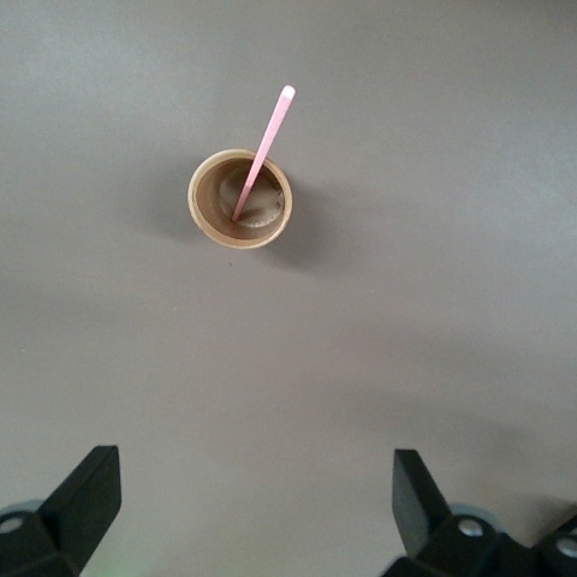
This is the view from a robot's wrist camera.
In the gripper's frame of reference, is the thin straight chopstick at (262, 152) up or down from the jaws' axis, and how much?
Move the gripper 14.1cm up.
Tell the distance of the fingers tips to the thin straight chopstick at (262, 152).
The gap is 24.6cm.
